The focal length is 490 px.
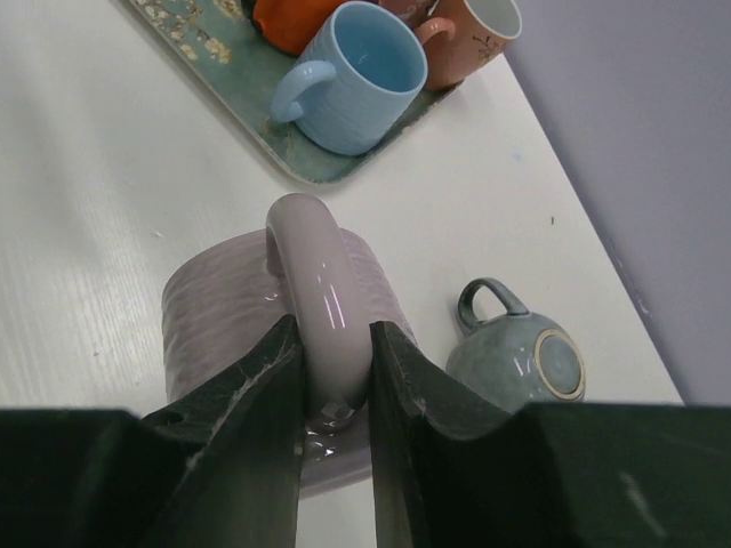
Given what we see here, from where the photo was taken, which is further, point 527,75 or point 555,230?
point 527,75

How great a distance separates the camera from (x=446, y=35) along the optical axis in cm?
46.4

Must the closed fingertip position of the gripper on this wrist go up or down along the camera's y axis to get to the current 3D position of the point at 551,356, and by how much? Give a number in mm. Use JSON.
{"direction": "down", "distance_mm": 44}

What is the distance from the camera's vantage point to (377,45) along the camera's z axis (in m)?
0.427

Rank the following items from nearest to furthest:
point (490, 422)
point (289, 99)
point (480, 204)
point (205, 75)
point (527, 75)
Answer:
1. point (490, 422)
2. point (289, 99)
3. point (205, 75)
4. point (480, 204)
5. point (527, 75)

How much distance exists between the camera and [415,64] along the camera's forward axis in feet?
1.366

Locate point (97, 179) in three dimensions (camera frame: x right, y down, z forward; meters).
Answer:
(-0.185, -0.065, 0.332)

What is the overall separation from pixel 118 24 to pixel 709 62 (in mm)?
552

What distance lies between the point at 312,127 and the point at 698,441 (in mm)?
410

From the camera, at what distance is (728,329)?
0.539 metres

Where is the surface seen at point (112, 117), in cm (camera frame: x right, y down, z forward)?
(-18.6, -11.6, 35.3)

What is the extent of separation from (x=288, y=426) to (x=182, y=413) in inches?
1.21

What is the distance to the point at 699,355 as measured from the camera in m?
0.568

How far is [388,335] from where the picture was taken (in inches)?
5.00

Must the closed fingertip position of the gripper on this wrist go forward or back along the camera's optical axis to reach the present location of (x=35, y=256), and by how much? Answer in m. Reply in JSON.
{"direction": "forward", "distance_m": 0.147}

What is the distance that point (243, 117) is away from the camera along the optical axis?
0.405 m

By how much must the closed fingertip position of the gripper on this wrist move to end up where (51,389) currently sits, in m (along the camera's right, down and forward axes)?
(-0.174, 0.050, 0.129)

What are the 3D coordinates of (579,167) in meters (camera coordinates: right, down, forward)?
(0.269, -0.135, 0.628)

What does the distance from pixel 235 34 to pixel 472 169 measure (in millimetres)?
272

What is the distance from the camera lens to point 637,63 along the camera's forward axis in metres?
0.547

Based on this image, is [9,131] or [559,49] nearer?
[9,131]

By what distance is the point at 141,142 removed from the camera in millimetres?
357

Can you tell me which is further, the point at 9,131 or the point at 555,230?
the point at 555,230

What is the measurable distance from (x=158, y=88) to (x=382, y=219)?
21.4 centimetres

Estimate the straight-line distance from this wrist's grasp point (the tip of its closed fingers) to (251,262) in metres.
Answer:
0.037

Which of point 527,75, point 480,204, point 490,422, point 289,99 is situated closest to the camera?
point 490,422

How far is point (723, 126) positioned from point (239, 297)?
55.1 cm
